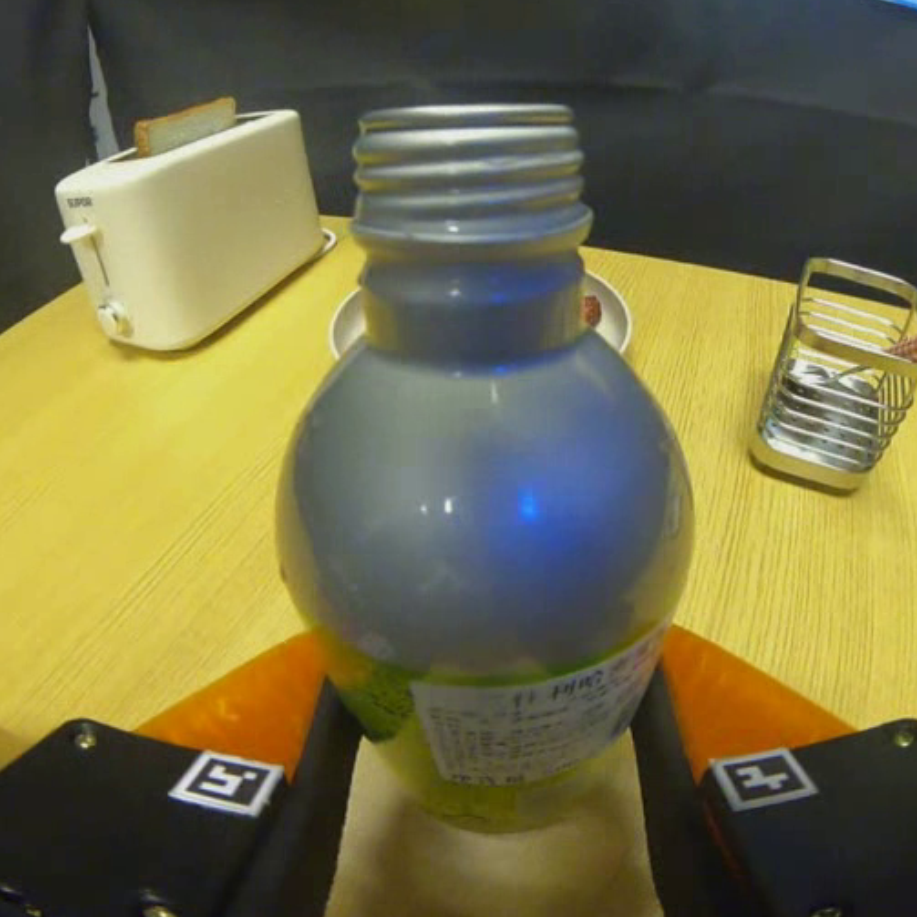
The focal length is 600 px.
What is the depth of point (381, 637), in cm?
7.2
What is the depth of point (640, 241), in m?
0.639
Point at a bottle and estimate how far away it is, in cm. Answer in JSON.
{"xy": [485, 493], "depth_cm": 7.0}
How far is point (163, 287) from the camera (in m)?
0.378
